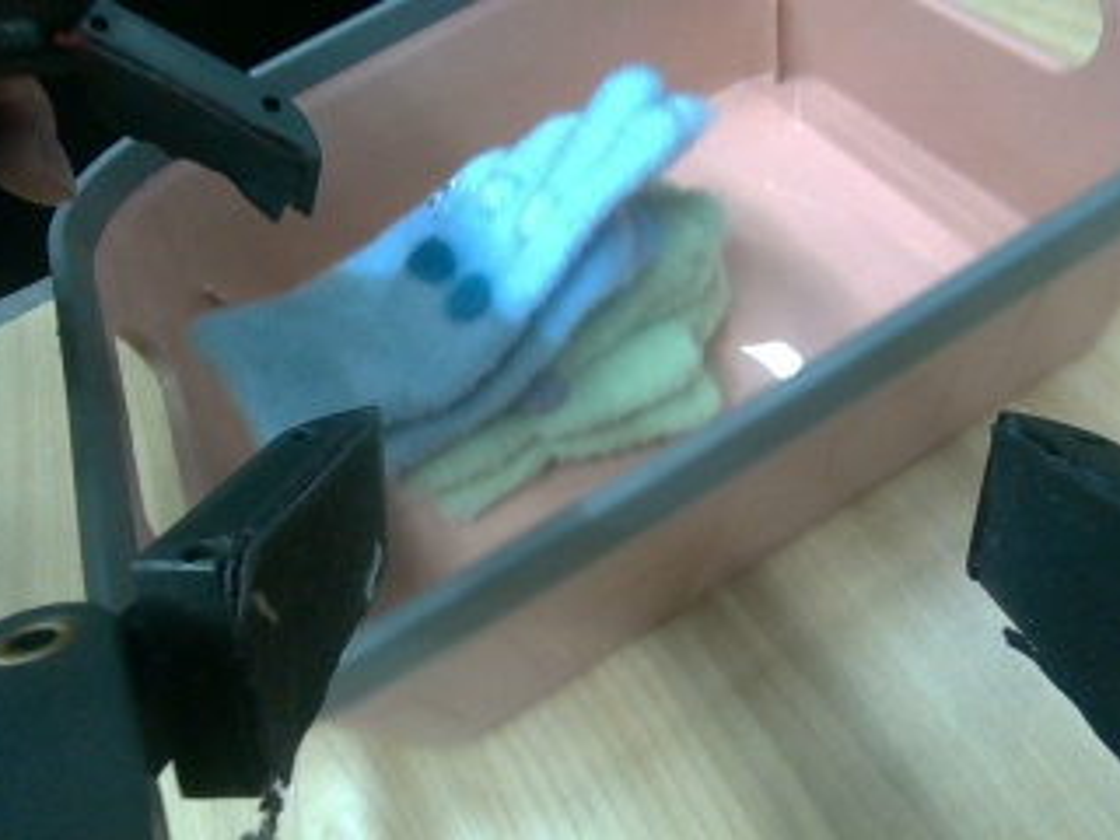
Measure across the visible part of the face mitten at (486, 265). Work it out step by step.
Physical size ~ 11.5 cm
Endpoints: (242, 410), (688, 146)
Size in pixels = sqrt((688 - 242)**2 + (410 - 146)**2) = 518 px
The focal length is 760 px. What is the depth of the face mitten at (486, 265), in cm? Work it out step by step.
Distance = focal length * physical size / size in pixels = 760 * 11.5 / 518 = 16.9 cm
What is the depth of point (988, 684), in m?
0.179
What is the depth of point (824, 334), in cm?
23.8
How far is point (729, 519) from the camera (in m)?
0.167
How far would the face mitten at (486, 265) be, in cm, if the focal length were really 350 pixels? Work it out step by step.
Distance = focal length * physical size / size in pixels = 350 * 11.5 / 518 = 7.8 cm
